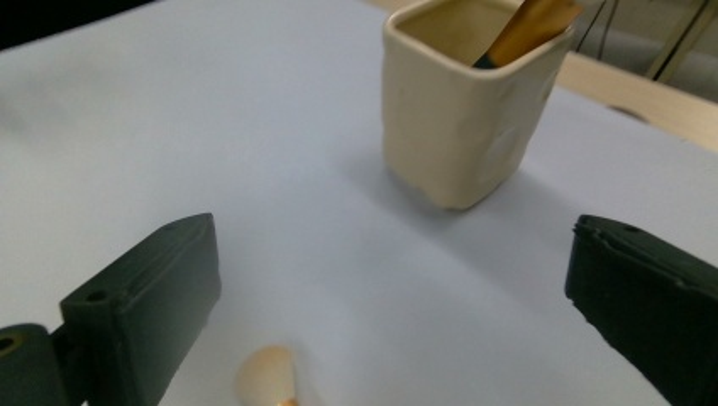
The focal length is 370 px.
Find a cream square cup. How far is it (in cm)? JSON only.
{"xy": [463, 110], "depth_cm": 18.2}
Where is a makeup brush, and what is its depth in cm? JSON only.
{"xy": [265, 376], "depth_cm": 17.1}
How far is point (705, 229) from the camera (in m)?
0.235
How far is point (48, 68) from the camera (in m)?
0.403
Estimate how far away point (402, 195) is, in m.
0.265
